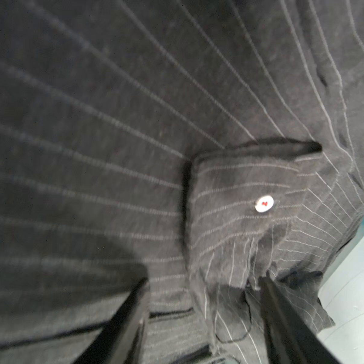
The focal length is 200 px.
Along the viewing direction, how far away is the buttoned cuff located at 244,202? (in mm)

111mm

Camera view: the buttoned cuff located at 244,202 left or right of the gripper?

right

